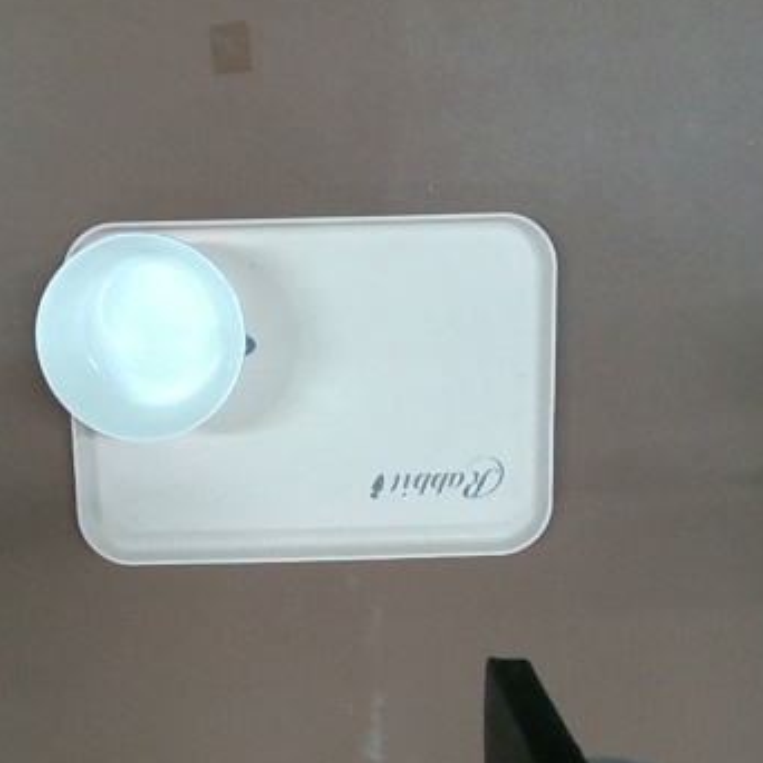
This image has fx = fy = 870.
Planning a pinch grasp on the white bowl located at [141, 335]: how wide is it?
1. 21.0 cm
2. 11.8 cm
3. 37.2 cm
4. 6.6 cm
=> 2. 11.8 cm
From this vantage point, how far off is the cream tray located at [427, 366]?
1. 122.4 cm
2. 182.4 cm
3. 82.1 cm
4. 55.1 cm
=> 4. 55.1 cm
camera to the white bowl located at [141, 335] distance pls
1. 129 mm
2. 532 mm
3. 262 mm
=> 2. 532 mm
